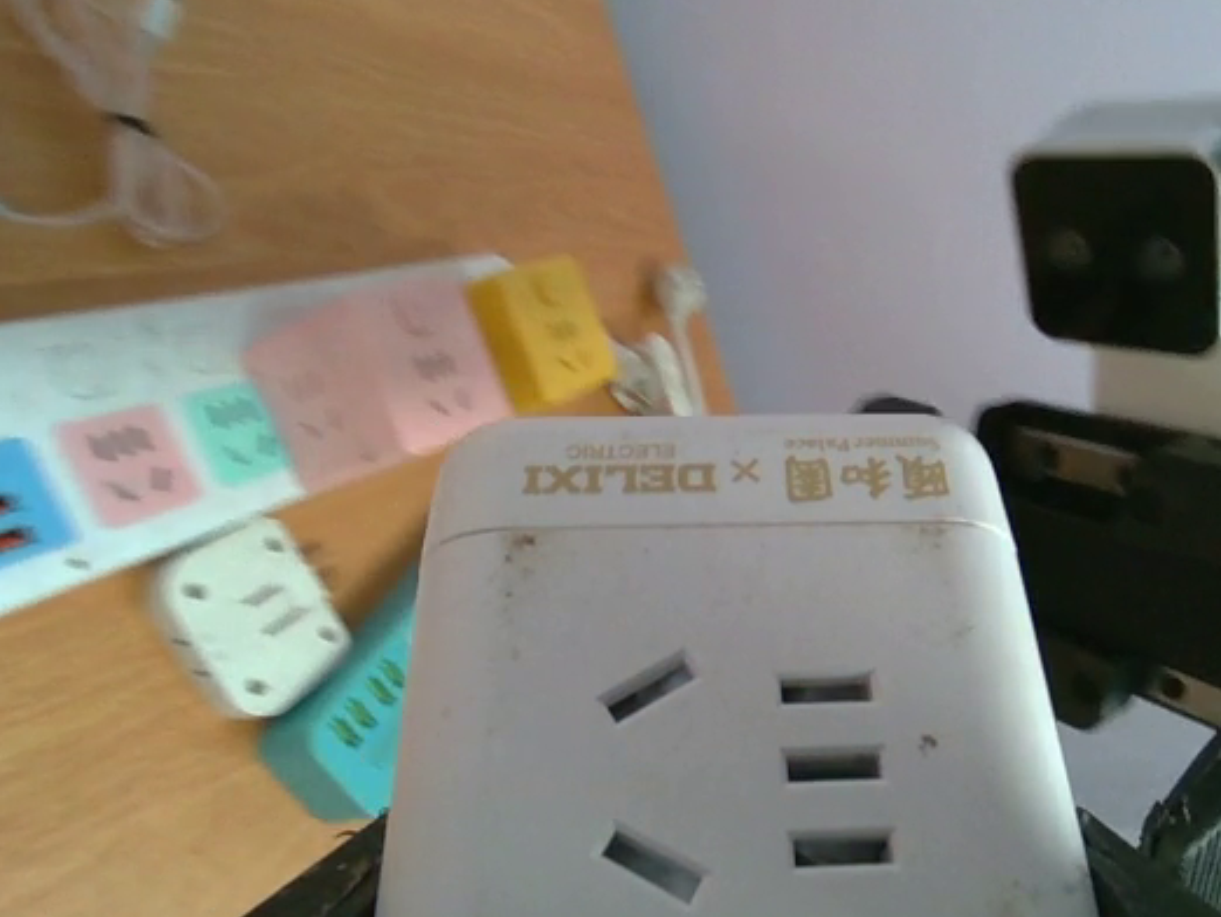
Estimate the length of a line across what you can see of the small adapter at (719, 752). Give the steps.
Real span ≈ 5.4 cm
Edge pixels: (399, 759), (1059, 746)
Span in the image = √((1059 - 399)² + (759 - 746)²) = 660 px
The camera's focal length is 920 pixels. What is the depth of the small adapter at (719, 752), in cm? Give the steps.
Distance = focal length · real span / span in the image = 920 · 5.4 / 660 = 7.5 cm
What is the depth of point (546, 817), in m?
0.070
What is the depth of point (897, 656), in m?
0.078
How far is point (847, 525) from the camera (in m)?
0.084
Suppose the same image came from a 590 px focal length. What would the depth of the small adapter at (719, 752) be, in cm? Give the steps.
Distance = focal length · real span / span in the image = 590 · 5.4 / 660 = 4.8 cm
